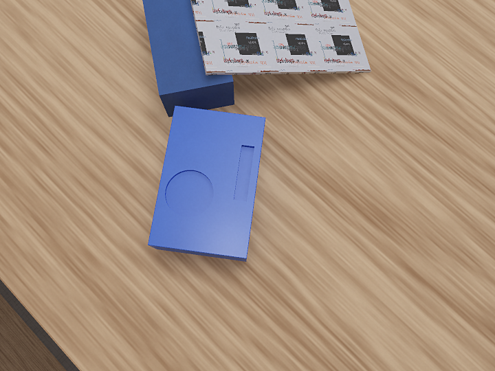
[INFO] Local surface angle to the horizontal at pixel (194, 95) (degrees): 90°
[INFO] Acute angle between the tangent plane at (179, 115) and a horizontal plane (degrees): 0°
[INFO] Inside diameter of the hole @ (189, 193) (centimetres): 4.2 cm
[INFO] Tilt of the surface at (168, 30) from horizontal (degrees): 0°
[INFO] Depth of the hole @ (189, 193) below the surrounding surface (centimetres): 0.3 cm
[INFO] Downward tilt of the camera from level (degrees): 76°
